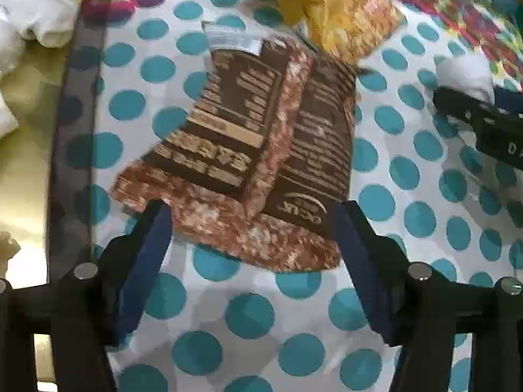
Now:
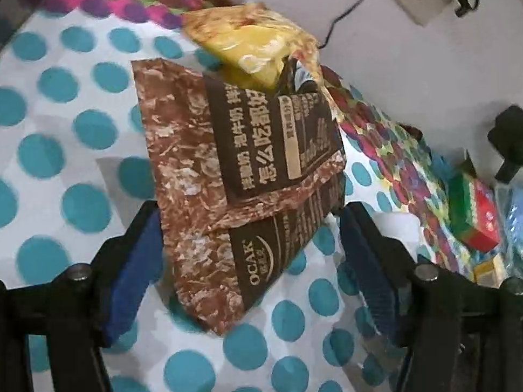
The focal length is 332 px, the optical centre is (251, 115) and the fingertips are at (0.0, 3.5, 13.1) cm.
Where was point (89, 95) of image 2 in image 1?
[184, 64]
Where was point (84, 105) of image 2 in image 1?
[184, 73]
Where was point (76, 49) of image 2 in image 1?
[156, 37]
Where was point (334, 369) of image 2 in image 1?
[454, 206]
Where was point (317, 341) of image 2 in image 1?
[433, 182]
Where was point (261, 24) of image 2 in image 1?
out of view
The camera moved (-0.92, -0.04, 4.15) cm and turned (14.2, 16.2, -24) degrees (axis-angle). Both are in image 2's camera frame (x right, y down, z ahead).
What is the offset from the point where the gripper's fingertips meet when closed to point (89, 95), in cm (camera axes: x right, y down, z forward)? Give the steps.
Same point in image 1: (184, 64)
Lens distortion: too large to triangulate
Depth ~ 16.9 cm
Right of the camera ~ -9.0 cm
Down from the camera ~ -1.1 cm
From the fingertips = (right, down, depth) - fingertips = (-9.0, -1.1, 16.9) - (0.0, 3.5, 13.1) = (-9.0, -4.6, 3.8) cm
Between the fingers? no
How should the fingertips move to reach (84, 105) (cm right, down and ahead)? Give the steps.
Same point in image 1: (184, 73)
Lens distortion: too large to triangulate
Depth ~ 16.3 cm
Right of the camera ~ -9.1 cm
Down from the camera ~ -0.6 cm
From the fingertips = (right, down, depth) - fingertips = (-9.1, -0.6, 16.3) - (0.0, 3.5, 13.1) = (-9.1, -4.1, 3.2) cm
Between the fingers? no
